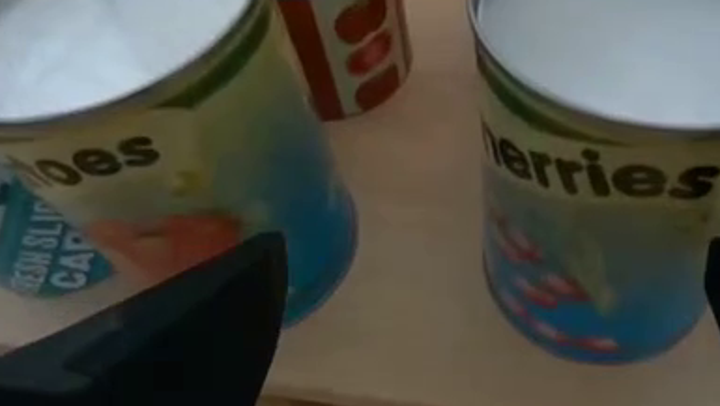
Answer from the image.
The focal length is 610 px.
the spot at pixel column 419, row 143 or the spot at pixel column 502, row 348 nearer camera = spot at pixel column 502, row 348
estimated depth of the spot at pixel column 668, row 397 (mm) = 154
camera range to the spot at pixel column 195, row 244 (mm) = 143
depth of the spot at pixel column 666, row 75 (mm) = 89
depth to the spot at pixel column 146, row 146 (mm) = 117
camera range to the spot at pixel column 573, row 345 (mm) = 156
